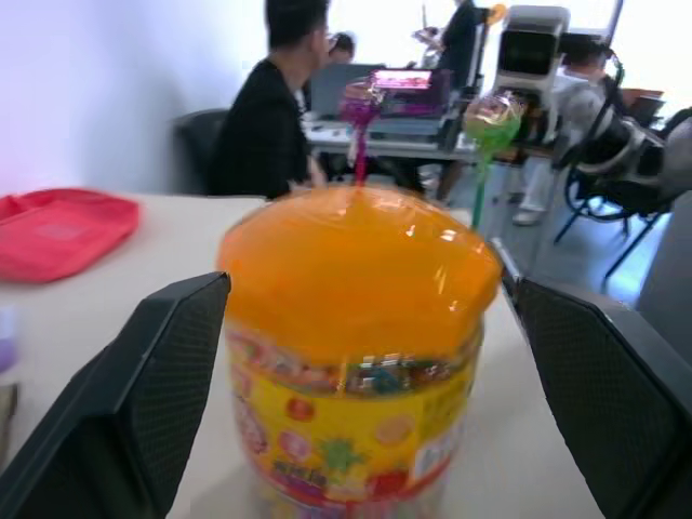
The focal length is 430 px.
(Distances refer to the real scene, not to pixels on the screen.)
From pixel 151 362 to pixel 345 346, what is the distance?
0.09 metres

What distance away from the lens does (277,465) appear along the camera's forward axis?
7.62 inches

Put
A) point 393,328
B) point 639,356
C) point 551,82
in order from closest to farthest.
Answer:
point 639,356 < point 393,328 < point 551,82

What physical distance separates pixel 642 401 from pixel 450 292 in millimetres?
103

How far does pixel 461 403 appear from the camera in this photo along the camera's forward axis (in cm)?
19.7

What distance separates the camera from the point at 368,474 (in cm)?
18.4

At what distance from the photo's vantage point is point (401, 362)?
16.0 centimetres

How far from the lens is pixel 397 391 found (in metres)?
0.17

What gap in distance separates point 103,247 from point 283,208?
528mm

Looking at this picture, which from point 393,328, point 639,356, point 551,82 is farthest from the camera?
point 551,82

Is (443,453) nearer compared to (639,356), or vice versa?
(639,356)

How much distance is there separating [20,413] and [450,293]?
1.200ft

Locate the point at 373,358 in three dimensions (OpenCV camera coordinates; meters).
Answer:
(0.011, 0.036, 0.156)

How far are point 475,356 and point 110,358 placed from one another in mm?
162

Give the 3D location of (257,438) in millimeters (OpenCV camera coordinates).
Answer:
(-39, 81, 194)

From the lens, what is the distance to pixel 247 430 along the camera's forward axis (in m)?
0.20

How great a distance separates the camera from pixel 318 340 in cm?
15.0

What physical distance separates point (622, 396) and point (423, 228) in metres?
0.12

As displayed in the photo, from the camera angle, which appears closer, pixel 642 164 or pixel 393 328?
pixel 393 328

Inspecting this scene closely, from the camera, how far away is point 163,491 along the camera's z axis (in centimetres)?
6.6

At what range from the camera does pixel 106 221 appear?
27.51 inches

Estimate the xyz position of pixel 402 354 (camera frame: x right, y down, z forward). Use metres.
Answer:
(0.021, 0.035, 0.158)

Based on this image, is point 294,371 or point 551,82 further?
point 551,82
